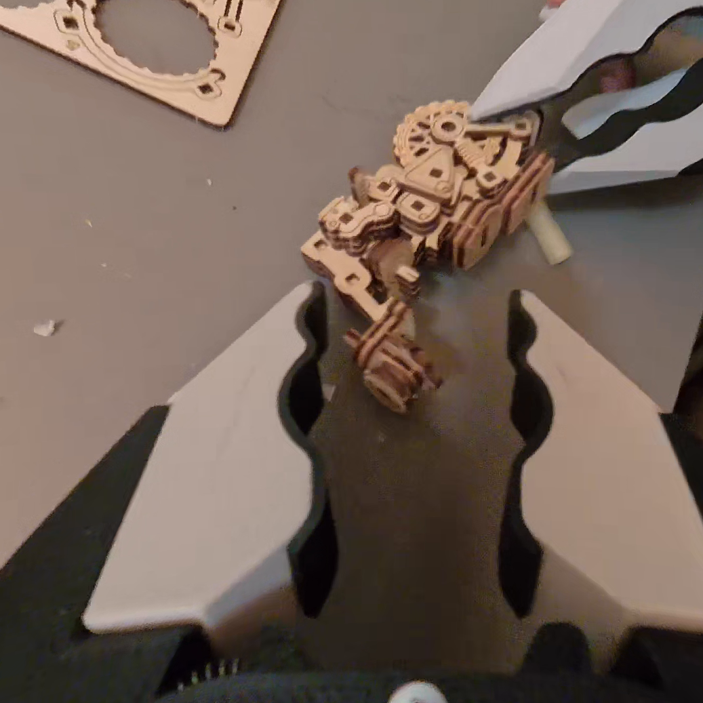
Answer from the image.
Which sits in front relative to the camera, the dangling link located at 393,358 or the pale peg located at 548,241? The dangling link
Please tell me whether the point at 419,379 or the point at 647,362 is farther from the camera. The point at 647,362
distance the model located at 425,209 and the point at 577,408 8 centimeters
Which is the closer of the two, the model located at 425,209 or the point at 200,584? The point at 200,584
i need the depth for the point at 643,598 6 centimeters
